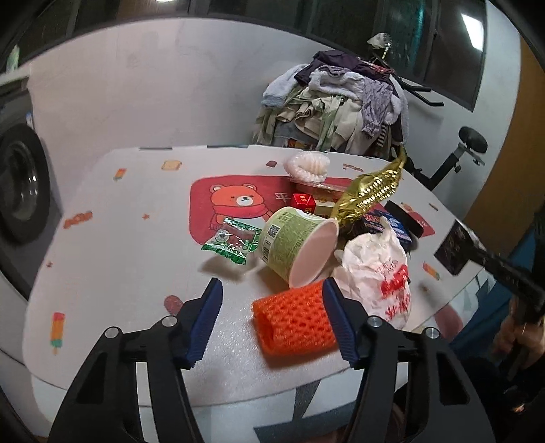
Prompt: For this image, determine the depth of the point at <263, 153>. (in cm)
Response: 50.8 cm.

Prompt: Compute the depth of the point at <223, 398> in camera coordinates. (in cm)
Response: 13.4 cm.

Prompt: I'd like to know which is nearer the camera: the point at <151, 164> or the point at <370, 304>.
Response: The point at <370, 304>.

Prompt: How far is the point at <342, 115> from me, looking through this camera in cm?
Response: 77.1 cm.

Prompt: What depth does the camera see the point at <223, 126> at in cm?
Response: 106.6 cm.

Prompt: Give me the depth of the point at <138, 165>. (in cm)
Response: 37.4 cm.

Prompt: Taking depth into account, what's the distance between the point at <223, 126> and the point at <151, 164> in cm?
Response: 80.2 cm.

